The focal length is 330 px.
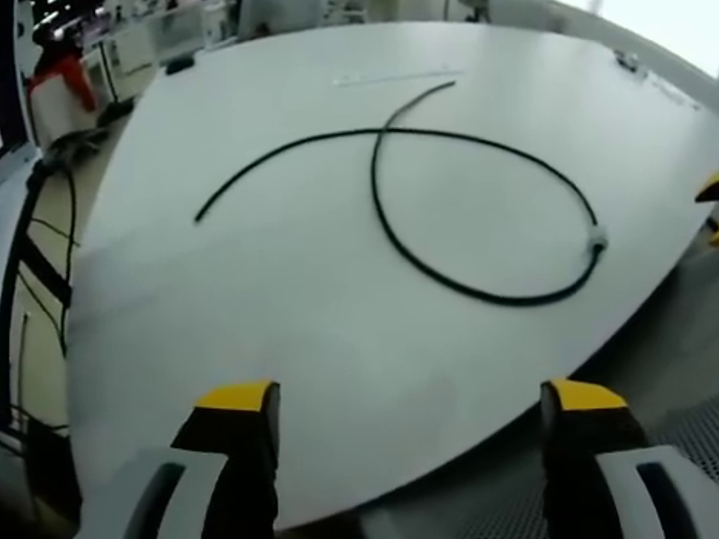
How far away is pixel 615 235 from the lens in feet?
0.960

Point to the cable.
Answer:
(420, 132)

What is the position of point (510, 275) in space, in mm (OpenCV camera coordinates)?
(135, 7, 271)

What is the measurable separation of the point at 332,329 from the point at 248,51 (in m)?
0.916

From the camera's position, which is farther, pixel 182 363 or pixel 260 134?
pixel 260 134

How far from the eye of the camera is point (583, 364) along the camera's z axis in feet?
0.697

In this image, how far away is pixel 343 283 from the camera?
27.6 centimetres

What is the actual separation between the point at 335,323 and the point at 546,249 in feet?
0.706

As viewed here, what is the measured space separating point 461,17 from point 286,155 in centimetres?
328.2

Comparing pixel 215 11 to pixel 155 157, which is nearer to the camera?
pixel 155 157

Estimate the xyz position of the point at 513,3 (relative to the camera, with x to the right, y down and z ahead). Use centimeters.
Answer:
(71.5, -131.6, 107.5)

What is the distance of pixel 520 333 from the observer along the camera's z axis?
236mm

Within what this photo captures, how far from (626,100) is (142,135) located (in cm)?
120.1

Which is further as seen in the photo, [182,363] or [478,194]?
[478,194]

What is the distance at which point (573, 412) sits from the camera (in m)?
0.073

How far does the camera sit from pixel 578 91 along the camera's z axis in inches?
23.10

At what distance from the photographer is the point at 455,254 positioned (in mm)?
289

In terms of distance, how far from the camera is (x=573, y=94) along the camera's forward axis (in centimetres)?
56.8
